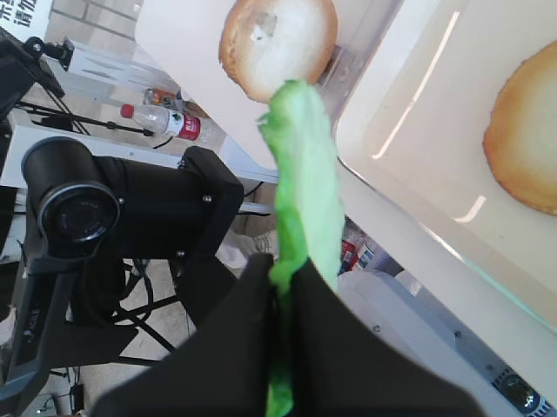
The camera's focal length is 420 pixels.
(1) How far away from the viewer does the spot at pixel (87, 247) sit? I need it in meters. Leave out the unit.
Solution: 0.371
(2) The spot at pixel (147, 236) is it farther from camera than the spot at pixel (268, 90)? (Y/N)
Solution: Y.
(3) closer one? the spot at pixel (479, 255) / the spot at pixel (453, 367)
Solution: spot at pixel (479, 255)
(4) Range to the spot at pixel (419, 380)? I need it in meters. Leave out the unit.
Solution: 0.060
(5) Measure how far the spot at pixel (87, 247) and the spot at pixel (268, 90) are from each other. I need it in meters. Leave out the unit.
Solution: 0.206
(6) How far off is the spot at pixel (419, 67) from whoever took this picture? I need it in meters. Leave out the unit.
Solution: 0.297
